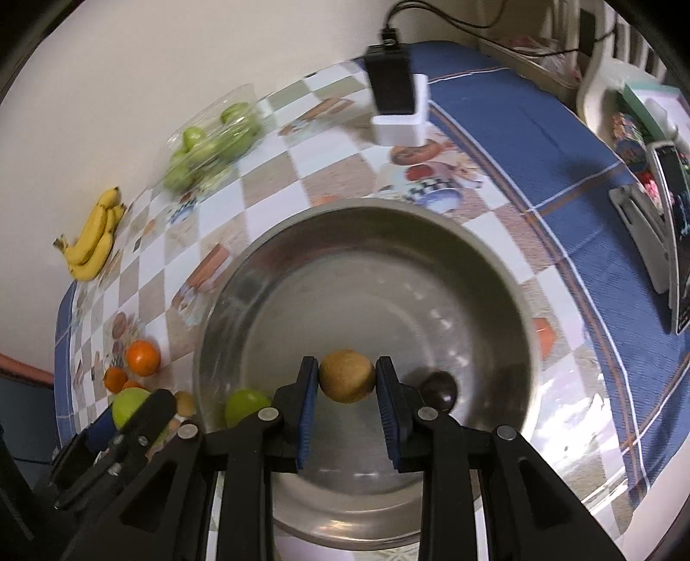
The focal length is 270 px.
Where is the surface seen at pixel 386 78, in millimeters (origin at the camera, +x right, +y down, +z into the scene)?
(35, -179, 161)

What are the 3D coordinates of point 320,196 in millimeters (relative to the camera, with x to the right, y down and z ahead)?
(-21, -92, 229)

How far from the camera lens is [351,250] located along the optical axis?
195 mm

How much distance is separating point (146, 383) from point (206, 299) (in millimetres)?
137

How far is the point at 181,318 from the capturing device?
23.8 cm

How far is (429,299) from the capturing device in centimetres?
17.2

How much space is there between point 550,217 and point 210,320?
285 millimetres

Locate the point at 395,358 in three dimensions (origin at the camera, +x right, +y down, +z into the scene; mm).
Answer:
(34, 41, 169)

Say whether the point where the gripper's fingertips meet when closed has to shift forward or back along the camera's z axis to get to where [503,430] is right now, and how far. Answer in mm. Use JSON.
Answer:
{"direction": "back", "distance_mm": 66}

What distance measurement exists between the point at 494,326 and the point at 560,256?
88 millimetres

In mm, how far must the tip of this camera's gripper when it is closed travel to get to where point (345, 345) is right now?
52

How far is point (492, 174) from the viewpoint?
18.6 centimetres

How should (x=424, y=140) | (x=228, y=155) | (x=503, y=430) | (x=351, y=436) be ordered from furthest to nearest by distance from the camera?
1. (x=228, y=155)
2. (x=424, y=140)
3. (x=351, y=436)
4. (x=503, y=430)

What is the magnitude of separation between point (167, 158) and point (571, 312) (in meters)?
0.517

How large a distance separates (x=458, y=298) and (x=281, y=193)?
0.629ft

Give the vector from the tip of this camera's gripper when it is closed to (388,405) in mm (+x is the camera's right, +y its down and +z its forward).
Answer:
(14, 0, -46)

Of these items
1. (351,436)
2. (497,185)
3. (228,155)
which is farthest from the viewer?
(228,155)

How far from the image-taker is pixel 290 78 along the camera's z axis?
1.062ft

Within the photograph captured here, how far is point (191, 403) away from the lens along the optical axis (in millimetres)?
193

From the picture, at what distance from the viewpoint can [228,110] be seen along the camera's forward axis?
29.1 centimetres

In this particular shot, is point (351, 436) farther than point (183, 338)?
No

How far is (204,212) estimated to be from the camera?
0.911 feet

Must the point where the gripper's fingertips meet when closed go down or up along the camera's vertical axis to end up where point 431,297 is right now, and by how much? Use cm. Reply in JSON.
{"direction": "up", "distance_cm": 3.6}

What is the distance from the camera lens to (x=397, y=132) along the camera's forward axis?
0.208m

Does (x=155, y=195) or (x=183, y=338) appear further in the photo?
(x=155, y=195)

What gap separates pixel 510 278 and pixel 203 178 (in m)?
0.374
